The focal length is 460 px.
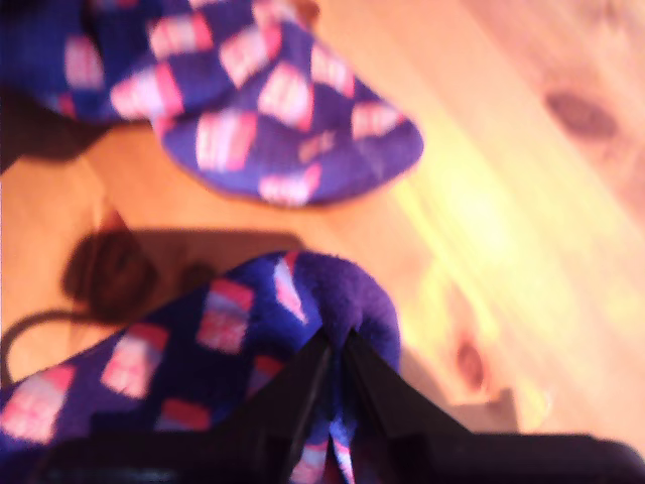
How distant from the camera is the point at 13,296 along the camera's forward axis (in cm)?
14.9

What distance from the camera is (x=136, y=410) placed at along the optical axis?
0.13 meters

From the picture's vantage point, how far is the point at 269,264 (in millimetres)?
152

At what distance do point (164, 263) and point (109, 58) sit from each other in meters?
0.07

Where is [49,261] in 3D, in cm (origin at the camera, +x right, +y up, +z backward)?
(-9.3, -0.7, -15.5)

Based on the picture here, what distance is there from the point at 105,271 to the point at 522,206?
6.68 inches

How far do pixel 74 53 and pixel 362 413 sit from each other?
5.47 inches

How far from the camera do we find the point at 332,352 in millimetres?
115

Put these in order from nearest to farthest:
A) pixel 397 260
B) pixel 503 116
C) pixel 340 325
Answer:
pixel 340 325, pixel 397 260, pixel 503 116

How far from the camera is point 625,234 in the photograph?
0.691ft

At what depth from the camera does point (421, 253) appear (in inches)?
7.31

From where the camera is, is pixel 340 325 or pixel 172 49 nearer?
pixel 340 325

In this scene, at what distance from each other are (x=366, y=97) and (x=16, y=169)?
12.6 cm

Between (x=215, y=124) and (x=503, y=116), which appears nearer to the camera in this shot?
(x=215, y=124)

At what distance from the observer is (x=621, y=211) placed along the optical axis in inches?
8.41

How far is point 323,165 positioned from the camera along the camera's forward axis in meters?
0.15

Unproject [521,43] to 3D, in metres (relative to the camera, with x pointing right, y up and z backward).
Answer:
(0.096, 0.098, -0.229)

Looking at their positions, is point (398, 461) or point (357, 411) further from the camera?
point (357, 411)

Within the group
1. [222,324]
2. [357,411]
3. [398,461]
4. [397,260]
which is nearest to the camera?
[398,461]

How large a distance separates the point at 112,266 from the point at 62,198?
30mm

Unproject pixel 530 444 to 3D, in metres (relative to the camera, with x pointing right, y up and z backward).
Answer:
(0.024, -0.024, -0.056)

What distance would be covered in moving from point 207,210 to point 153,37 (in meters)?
0.06

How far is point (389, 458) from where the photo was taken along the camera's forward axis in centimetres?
7.3
